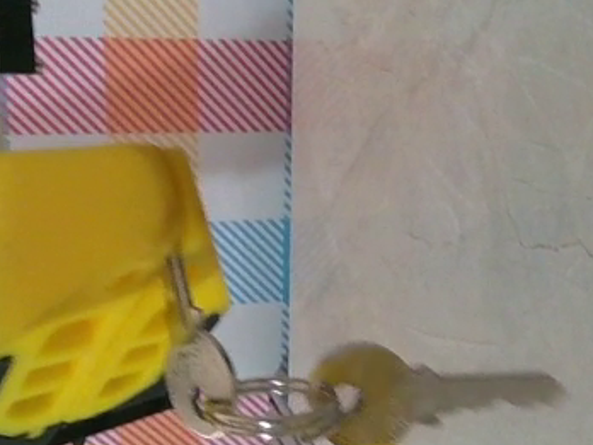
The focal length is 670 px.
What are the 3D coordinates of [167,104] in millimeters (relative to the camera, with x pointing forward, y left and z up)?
(623, 122, 111)

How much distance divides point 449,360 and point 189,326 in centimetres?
26.3

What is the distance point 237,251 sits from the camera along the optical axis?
2.192 ft

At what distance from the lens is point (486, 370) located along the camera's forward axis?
1.069 ft

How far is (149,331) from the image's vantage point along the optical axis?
115mm

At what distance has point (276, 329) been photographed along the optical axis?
69.8 centimetres

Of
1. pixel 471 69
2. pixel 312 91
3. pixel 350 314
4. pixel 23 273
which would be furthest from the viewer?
pixel 312 91

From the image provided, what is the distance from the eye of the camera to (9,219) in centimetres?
9.5

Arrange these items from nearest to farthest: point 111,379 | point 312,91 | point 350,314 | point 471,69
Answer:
point 111,379, point 471,69, point 350,314, point 312,91

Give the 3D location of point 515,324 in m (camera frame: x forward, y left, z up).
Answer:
(0.304, -0.095, -0.045)

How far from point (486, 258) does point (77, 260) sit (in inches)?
10.12

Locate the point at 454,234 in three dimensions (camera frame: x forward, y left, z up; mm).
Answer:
(350, -79, -6)

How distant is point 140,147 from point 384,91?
33.7cm

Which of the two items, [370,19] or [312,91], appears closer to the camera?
[370,19]

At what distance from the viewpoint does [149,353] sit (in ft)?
0.40

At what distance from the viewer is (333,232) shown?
0.52m

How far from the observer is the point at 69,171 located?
97 millimetres

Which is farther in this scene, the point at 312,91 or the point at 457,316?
the point at 312,91

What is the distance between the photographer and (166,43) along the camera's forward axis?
613 mm

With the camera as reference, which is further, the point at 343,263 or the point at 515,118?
the point at 343,263

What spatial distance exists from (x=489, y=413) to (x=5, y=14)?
269 mm

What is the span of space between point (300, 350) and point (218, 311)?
0.49m

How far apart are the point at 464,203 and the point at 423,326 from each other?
81mm
